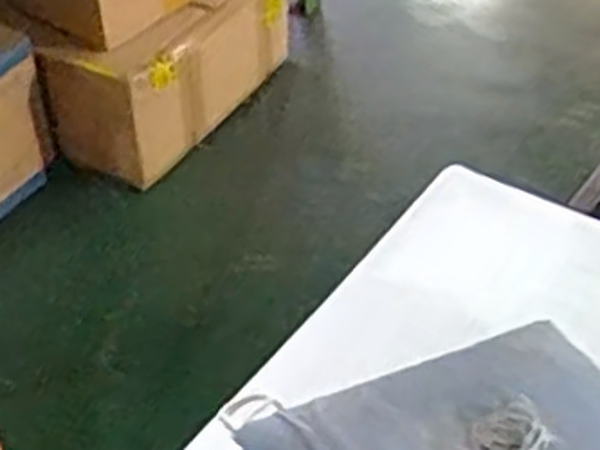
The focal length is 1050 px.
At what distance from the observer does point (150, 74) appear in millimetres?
1494

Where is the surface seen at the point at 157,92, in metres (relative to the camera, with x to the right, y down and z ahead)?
(-0.203, -0.187, 1.506)

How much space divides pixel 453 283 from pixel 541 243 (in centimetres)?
5.9

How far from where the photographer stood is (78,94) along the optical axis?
1.517 meters

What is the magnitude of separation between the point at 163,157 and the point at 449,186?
0.993 meters

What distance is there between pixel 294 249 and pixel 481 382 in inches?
46.12

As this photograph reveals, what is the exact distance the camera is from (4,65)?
60.78 inches

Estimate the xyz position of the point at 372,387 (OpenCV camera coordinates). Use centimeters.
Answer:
(3.3, 7.4, 47.7)

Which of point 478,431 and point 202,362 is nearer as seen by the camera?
point 478,431

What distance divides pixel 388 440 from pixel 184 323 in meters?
1.162

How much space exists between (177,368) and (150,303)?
0.115m

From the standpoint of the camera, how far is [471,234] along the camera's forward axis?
59.2 cm

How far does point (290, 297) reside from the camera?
62.18 inches

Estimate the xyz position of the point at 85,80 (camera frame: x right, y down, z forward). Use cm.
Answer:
(-30.8, -20.7, 151.3)

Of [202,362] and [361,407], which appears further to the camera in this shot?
[202,362]

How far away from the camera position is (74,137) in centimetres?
153.9

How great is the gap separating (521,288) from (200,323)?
3.505 feet

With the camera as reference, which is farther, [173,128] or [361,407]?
[173,128]

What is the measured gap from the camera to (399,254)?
0.581 m

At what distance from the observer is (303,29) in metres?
1.925

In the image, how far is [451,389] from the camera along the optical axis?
0.479 metres
